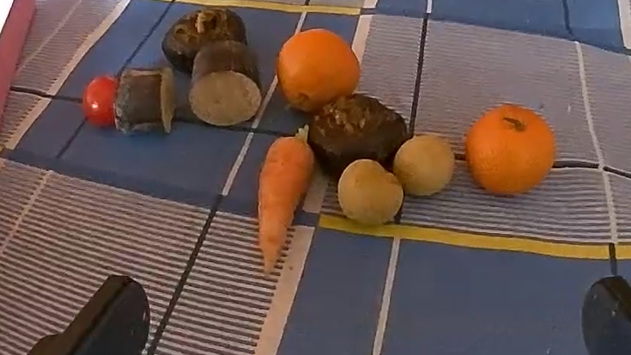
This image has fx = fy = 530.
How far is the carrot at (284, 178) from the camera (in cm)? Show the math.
Actual span ~ 5.2 cm
Opposite edges: (259, 250), (300, 136)
Apparent span = sqrt((300 - 259)**2 + (250 - 136)**2) = 121 px
Distance = focal length * actual span / apparent span = 530 * 5.2 / 121 = 22.8 cm
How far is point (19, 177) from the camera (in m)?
0.227
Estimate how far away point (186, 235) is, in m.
0.211
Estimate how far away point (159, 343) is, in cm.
17.3
